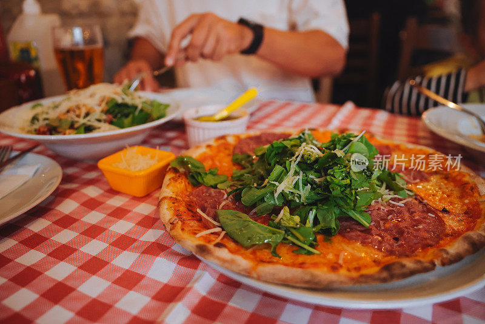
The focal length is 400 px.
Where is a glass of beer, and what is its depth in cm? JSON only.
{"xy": [79, 55], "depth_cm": 67.6}
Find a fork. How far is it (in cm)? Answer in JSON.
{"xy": [153, 73], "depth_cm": 67.0}
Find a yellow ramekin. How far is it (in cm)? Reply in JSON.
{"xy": [136, 177], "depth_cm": 43.3}
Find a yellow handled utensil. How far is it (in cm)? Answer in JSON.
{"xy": [231, 106], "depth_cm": 57.6}
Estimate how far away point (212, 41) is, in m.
0.716
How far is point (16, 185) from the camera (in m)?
0.428
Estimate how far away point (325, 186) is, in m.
0.380
